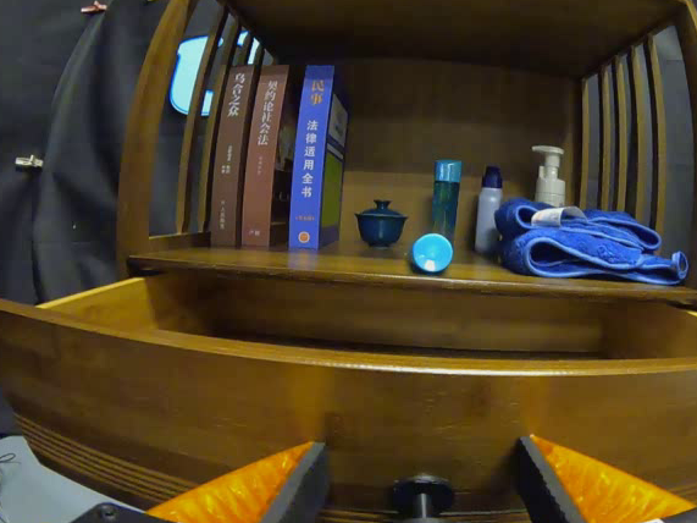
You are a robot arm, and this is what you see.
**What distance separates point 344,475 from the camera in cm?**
14.3

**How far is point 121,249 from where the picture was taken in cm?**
32.7

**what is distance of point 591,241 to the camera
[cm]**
30.9

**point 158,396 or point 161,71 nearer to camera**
point 158,396

